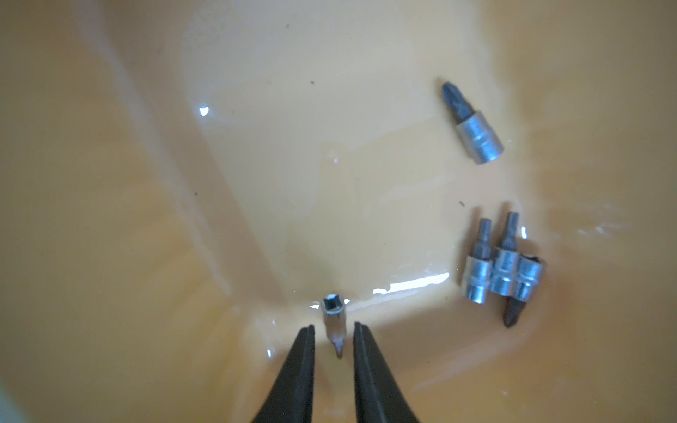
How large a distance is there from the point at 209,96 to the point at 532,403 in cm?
17.1

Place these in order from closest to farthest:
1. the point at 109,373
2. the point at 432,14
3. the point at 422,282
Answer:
the point at 109,373 < the point at 432,14 < the point at 422,282

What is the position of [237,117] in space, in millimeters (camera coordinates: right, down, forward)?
(-39, -34, 97)

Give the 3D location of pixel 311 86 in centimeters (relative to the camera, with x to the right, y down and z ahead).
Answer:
(-0.9, -4.5, 9.6)

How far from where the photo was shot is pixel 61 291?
6.2 centimetres

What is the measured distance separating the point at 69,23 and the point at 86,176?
5.6 centimetres

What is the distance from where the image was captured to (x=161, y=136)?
9.8cm

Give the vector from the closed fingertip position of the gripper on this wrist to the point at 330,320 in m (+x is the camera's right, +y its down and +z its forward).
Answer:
(-0.002, -0.001, 0.015)

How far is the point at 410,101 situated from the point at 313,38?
0.045 meters

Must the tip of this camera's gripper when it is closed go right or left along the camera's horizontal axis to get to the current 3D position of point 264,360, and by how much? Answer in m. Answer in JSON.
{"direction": "left", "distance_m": 0.034}

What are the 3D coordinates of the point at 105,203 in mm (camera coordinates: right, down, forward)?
(-78, -1, 80)

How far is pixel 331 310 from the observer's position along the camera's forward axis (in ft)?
0.362

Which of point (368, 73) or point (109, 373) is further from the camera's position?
point (368, 73)

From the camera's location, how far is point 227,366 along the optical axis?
0.102m

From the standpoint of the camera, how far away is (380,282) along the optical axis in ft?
0.369

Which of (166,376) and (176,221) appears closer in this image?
(166,376)

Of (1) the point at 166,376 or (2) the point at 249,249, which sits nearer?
(1) the point at 166,376

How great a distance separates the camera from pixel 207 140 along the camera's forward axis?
0.099m

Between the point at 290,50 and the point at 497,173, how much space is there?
0.098 m

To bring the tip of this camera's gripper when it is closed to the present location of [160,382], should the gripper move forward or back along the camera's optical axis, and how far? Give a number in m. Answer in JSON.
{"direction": "back", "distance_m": 0.020}

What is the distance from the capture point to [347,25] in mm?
92

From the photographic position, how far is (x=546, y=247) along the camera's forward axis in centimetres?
10.4

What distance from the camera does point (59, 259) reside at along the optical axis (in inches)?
2.52

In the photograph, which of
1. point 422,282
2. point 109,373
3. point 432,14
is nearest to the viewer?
point 109,373

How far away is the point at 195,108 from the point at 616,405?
0.592 ft

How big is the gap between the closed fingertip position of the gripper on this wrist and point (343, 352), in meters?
0.030
